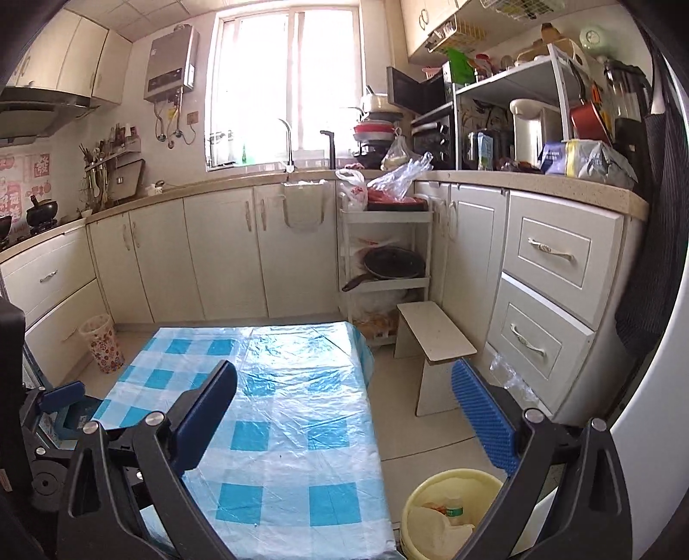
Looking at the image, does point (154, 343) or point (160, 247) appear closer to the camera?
point (154, 343)

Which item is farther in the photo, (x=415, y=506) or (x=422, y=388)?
(x=422, y=388)

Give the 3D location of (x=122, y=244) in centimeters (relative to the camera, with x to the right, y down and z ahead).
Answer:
(-122.8, -24.4, 106.6)

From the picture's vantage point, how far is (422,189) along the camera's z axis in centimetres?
108.5

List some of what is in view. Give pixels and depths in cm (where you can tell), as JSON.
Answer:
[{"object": "toaster oven", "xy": [433, 134], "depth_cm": 116.7}, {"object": "bright window", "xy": [284, 78]}, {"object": "table", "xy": [276, 409], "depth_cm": 37.3}, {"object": "sink tap", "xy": [290, 151], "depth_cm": 144.2}, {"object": "long counter", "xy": [538, 183], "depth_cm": 43.3}, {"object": "stool", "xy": [435, 340], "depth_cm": 81.4}]

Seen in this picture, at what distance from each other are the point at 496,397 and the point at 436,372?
0.756 m

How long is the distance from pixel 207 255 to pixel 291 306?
19.87 inches

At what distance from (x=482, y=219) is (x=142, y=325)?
1.794m

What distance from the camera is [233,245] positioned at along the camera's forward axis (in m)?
1.176

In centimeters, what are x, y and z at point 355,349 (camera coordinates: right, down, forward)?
(2.1, 12.0, 51.8)

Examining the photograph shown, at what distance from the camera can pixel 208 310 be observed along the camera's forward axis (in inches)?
50.92

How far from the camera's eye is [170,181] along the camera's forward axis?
1.434 meters

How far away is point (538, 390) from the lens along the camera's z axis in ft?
1.553

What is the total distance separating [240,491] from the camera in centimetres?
23.4

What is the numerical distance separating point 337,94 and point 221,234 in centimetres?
123.6

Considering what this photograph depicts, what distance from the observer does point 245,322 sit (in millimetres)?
1337

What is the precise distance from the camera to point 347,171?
0.995 metres

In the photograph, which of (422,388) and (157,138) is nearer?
(422,388)
